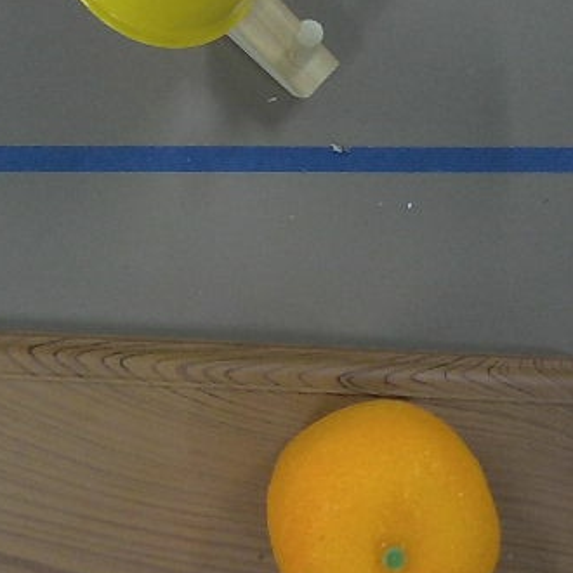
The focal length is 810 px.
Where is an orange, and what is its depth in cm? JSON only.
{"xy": [381, 504], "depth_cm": 25.1}
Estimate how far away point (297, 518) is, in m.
0.261
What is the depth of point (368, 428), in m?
0.267
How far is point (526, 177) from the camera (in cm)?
31.2
